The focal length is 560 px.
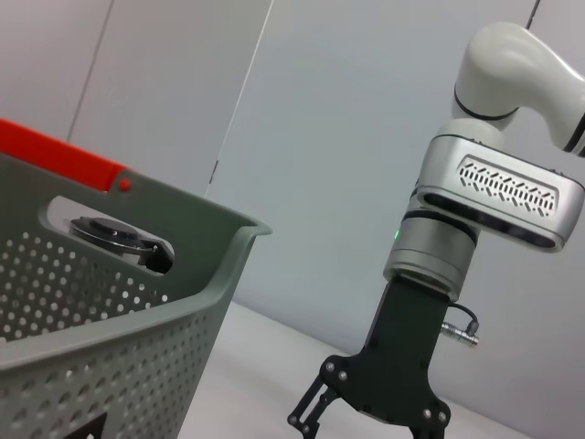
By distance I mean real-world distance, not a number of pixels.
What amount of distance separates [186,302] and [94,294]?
17.1 cm

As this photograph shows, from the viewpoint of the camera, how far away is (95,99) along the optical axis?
583mm

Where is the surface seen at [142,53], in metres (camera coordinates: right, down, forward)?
(-0.162, -0.191, 0.632)

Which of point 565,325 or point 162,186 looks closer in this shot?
point 162,186

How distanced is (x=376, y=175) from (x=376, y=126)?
74 mm

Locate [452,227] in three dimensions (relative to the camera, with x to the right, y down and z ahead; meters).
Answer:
(0.128, 0.003, 0.430)

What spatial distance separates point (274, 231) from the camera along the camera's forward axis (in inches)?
35.25

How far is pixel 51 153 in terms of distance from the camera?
41.3cm

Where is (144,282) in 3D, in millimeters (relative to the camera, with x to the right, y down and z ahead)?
(-99, 41, 391)

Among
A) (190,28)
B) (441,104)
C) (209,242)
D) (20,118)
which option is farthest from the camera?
(441,104)

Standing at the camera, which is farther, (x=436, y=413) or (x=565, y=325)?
(x=565, y=325)

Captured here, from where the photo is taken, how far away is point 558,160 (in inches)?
30.43

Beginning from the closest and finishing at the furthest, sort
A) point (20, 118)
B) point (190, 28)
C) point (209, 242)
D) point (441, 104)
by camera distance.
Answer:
point (209, 242) → point (20, 118) → point (190, 28) → point (441, 104)

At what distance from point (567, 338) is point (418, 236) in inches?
17.95

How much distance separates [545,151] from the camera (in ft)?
2.554

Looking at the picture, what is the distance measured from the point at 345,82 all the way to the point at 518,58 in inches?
17.97

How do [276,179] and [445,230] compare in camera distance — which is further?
[276,179]

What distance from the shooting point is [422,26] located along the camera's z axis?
83.2cm

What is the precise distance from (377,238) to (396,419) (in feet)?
1.498

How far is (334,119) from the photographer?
86.9 cm

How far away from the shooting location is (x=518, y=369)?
78.1 cm

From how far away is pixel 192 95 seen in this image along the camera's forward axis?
0.775 meters

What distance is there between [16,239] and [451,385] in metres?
0.627
